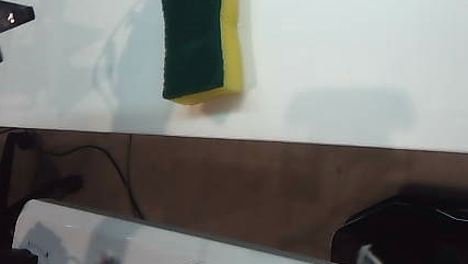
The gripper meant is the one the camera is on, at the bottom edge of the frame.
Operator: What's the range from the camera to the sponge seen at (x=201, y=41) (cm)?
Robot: 42.5 centimetres
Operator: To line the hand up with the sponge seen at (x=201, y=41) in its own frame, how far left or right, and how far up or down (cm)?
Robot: 7.1 centimetres left / 12.3 centimetres down
